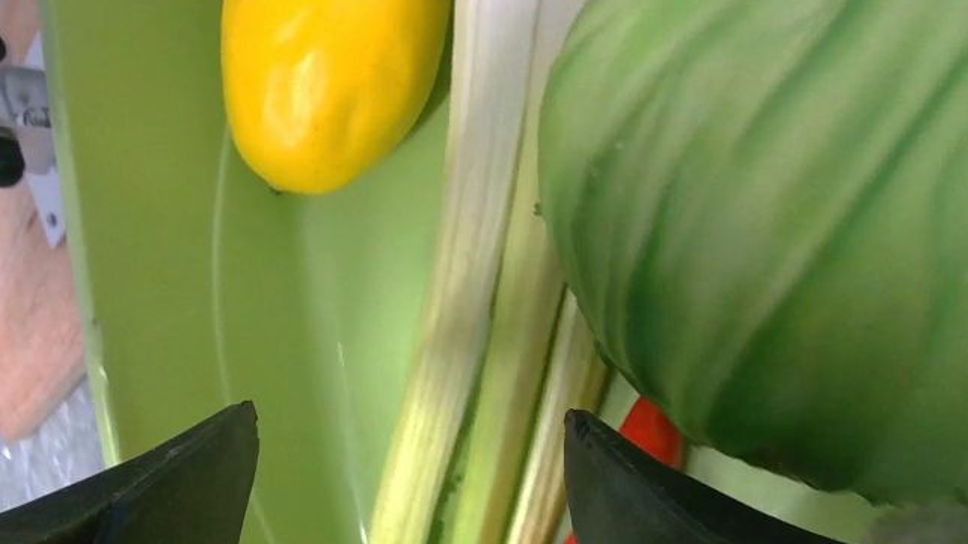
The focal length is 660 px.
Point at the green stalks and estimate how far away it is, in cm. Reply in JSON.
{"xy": [457, 357], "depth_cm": 17.4}
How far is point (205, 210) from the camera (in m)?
0.211
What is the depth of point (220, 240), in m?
0.215
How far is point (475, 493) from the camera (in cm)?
18.2
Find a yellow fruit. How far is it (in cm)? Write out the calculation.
Pixel: (332, 71)
Edge pixels: (223, 87), (433, 87)
Size in the image = 433 − 223 = 210 px
True size ≈ 5.9 cm
Distance from the camera = focal length × true size ÷ size in the image = 660 × 5.9 ÷ 210 = 18.5 cm
